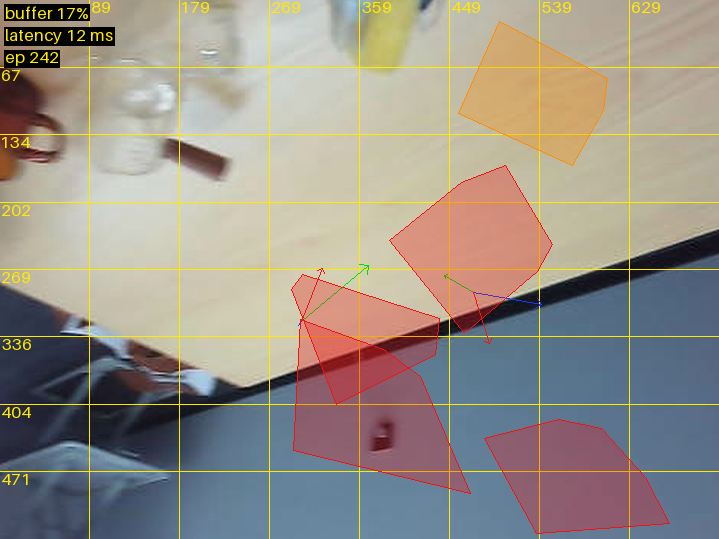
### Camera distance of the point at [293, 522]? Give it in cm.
238

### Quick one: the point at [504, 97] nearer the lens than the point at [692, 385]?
Yes.

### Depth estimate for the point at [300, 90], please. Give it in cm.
49

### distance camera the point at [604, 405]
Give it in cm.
179

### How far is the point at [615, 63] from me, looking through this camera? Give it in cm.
45

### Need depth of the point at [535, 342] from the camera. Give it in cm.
203

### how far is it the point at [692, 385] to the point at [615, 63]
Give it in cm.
142

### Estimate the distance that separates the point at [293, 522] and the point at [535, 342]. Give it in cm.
104

